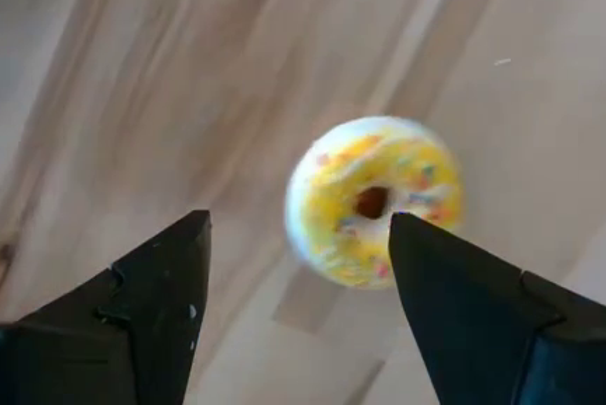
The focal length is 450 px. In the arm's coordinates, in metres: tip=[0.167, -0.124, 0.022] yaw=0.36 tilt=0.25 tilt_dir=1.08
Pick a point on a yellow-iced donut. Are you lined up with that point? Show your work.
Yellow-iced donut: pixel (377, 198)
Spot straight below the gripper: (273, 190)
Offset right in the image ~ 0.029 m
Offset up in the image ~ 0.001 m
Image right, in the arm's axes = (cos(yaw), sin(yaw)) = (cos(0.36), sin(0.36)) = (0.936, 0.352)
Image up, in the arm's axes = (-sin(yaw), cos(yaw)) = (-0.352, 0.936)
Move = offset right * image right + offset up * image up = 0.029 * (0.936, 0.352) + 0.001 * (-0.352, 0.936) = (0.027, 0.011) m
Goal = tip + move = (0.167, -0.124) + (0.027, 0.011) = (0.194, -0.113) m
Distance to move = sqrt(0.027**2 + 0.011**2) = 0.029 m
Lined up (within 0.02 m)? 0.029 >= 0.02, so no
